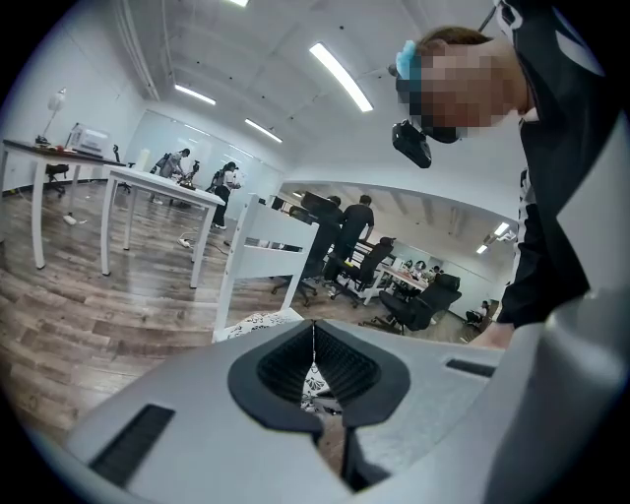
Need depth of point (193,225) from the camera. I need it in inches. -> Around 96.2 in
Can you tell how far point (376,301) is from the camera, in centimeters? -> Around 269.3 cm
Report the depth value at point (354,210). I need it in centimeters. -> Around 244.0 cm
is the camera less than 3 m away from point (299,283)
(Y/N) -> Y
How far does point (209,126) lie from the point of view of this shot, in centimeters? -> Around 311.4 cm
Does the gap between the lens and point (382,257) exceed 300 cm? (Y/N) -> N
